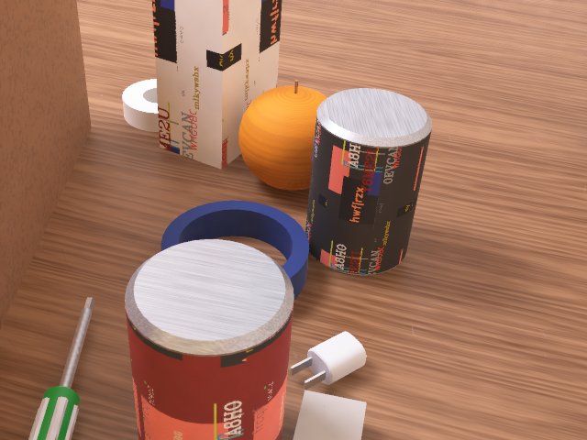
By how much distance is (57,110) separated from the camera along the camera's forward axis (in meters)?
0.529

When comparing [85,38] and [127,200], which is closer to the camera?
[127,200]

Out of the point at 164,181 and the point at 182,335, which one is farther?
the point at 164,181

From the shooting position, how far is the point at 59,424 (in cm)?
35.9

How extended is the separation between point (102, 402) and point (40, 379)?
0.040 metres

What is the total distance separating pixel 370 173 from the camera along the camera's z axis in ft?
1.445

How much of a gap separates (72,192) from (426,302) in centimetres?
28.0

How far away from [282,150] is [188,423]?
0.257m

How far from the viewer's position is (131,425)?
38.4 centimetres

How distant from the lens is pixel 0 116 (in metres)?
0.417

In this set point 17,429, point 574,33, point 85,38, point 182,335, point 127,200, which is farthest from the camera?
point 574,33

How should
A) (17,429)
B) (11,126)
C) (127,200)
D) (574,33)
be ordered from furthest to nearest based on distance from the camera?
(574,33) > (127,200) > (11,126) > (17,429)

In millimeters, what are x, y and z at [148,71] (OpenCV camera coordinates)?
(-148, -151, 730)

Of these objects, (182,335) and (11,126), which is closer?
(182,335)

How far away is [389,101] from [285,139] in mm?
89

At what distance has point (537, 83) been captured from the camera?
30.27 inches

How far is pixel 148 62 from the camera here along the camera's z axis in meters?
0.748

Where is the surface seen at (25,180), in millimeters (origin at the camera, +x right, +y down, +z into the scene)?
(-174, -26, 465)

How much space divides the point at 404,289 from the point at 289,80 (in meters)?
0.324

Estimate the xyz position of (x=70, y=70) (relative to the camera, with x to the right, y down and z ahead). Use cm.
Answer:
(-17.4, -11.7, 55.7)

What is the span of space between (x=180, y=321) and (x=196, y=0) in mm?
300

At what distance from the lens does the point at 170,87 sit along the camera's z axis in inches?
22.54

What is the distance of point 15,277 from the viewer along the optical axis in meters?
0.455
